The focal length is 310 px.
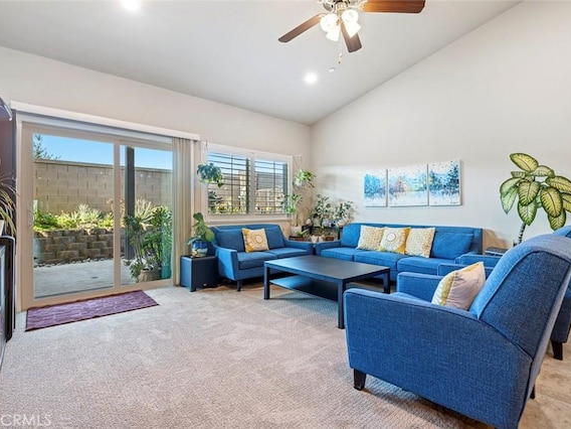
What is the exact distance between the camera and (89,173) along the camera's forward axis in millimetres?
4031

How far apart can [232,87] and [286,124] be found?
5.32 feet

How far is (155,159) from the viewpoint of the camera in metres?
4.62

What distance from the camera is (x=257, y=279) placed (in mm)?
5000

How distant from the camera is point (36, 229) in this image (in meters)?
3.65

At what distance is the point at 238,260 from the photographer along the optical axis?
4293 millimetres

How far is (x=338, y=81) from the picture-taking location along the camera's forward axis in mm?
4969

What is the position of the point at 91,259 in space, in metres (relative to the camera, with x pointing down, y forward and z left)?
(0.58, 4.09, 2.52)

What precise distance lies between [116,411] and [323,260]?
2741mm

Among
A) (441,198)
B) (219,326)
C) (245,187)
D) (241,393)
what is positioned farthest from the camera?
(245,187)

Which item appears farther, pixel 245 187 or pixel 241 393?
pixel 245 187

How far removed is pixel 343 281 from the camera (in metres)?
3.02

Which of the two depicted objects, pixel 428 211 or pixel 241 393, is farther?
pixel 428 211

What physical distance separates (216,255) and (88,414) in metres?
2.90

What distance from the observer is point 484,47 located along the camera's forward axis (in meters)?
4.24

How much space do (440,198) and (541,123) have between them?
1.46 m

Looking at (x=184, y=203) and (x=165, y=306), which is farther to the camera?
(x=184, y=203)

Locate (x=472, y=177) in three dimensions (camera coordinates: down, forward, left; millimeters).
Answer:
(-511, 4379, -2614)

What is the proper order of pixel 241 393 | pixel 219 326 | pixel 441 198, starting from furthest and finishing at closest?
pixel 441 198
pixel 219 326
pixel 241 393

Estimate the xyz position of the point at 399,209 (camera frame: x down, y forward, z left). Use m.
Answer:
(-0.07, 5.14, -1.87)

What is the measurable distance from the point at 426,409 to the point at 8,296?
330 centimetres

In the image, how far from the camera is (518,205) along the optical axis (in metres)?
3.56

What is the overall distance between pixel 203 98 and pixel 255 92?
823 millimetres
